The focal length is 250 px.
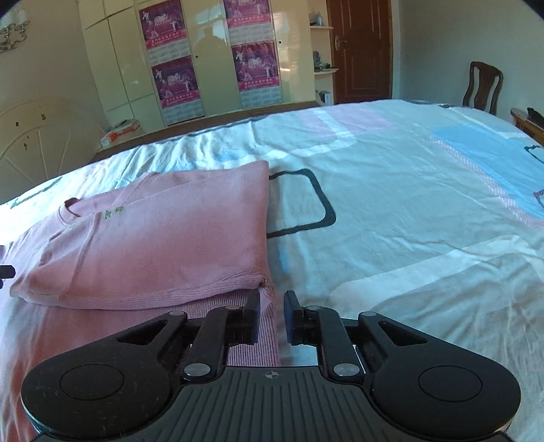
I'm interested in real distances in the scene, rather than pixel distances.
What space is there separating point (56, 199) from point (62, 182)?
4.00 inches

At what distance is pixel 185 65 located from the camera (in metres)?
1.827

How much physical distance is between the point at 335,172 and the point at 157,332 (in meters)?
0.271

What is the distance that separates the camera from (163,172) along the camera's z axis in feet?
1.135

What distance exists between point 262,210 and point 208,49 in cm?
230.1

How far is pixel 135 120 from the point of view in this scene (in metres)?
2.038

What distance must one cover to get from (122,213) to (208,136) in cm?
23.5

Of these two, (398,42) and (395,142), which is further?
(398,42)

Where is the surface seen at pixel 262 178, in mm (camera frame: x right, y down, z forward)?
(-11, -65, 288)

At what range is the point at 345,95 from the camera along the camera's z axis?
103.98 inches

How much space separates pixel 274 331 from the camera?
158 millimetres

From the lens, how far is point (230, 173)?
31.1cm

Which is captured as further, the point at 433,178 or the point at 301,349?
the point at 433,178

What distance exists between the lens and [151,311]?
7.32 inches

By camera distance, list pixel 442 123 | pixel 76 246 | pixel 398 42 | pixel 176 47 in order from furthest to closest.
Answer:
pixel 398 42 > pixel 176 47 > pixel 442 123 > pixel 76 246

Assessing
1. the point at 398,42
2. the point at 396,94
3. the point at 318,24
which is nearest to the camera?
the point at 318,24

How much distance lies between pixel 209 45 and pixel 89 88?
3.949ft

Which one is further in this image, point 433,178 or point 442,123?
point 442,123

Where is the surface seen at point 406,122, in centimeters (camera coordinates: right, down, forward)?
(25.0, -21.1, 39.2)

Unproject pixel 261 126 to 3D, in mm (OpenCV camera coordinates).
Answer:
(-20, -199, 437)

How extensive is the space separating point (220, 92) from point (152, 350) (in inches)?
97.19

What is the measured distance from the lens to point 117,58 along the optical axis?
159.7 centimetres

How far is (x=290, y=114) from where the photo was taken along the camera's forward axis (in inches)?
18.90
